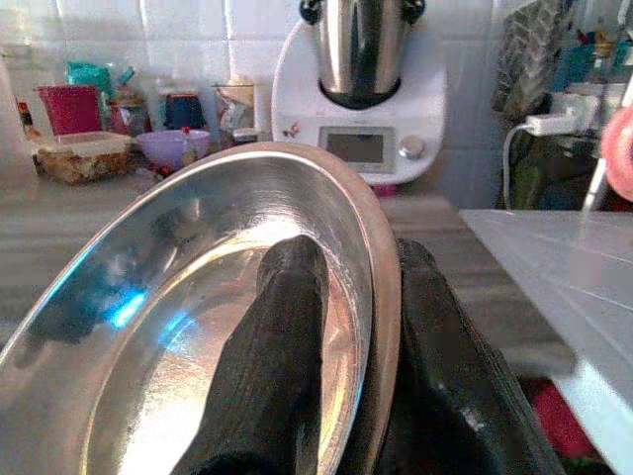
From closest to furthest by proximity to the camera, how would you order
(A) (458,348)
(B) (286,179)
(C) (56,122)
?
(A) (458,348), (B) (286,179), (C) (56,122)

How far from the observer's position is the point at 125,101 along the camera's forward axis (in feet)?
2.75

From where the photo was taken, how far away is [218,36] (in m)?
0.82

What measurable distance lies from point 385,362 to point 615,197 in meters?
0.66

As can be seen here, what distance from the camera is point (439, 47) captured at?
2.095 ft

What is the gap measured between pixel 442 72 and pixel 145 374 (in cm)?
61.8

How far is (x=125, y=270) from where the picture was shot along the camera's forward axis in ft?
0.58

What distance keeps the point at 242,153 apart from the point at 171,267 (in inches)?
2.69

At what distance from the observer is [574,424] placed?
10.36 inches

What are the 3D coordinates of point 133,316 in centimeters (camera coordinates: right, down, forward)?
(-8.2, 3.8, 17.8)

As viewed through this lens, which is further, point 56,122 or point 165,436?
point 56,122

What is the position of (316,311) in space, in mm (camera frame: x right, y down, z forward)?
(0, 14, 70)

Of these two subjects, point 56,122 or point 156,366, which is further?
point 56,122

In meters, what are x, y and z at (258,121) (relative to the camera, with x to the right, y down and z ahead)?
(-0.121, -0.223, 0.823)

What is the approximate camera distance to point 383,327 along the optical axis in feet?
0.23

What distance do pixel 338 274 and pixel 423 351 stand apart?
6.2 centimetres

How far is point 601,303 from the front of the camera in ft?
1.05

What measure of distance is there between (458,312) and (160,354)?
0.14m

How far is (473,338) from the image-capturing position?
0.06m

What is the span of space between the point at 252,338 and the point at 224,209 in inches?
4.18

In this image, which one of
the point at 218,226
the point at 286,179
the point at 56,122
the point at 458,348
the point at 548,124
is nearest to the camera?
the point at 458,348

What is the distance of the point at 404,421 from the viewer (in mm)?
63
